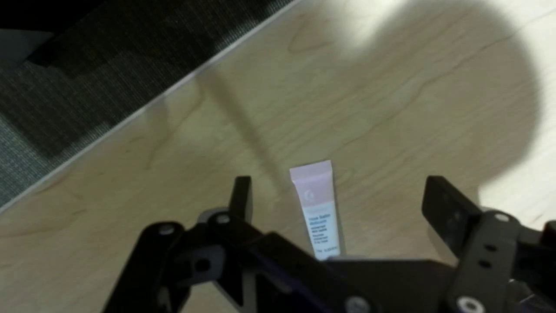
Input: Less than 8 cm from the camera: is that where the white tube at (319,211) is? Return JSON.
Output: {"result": false}
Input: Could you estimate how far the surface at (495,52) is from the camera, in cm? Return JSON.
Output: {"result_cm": 17.4}
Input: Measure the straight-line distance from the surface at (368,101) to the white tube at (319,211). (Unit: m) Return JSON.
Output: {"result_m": 0.069}
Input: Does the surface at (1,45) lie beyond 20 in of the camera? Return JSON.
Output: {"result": true}
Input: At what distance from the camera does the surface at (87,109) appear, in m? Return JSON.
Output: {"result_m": 0.908}
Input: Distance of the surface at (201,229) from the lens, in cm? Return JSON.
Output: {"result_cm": 11.6}
